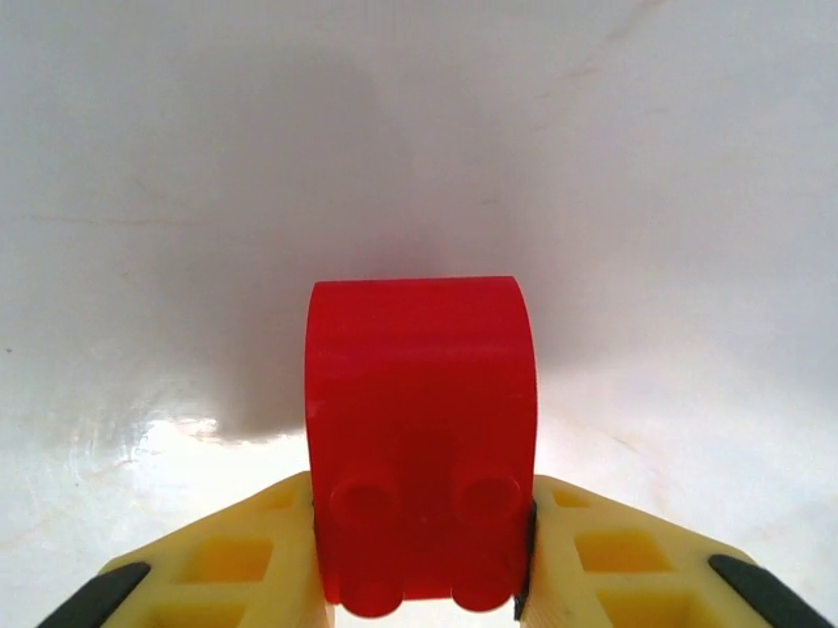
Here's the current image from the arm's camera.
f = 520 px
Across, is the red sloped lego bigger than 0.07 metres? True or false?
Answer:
False
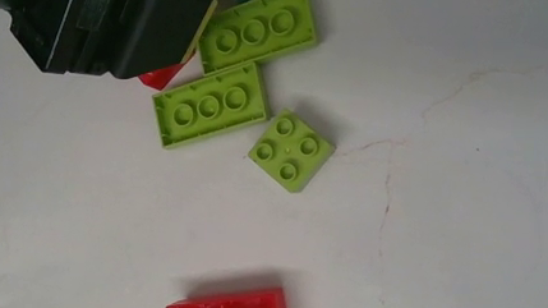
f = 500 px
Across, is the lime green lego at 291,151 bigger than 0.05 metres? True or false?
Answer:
False
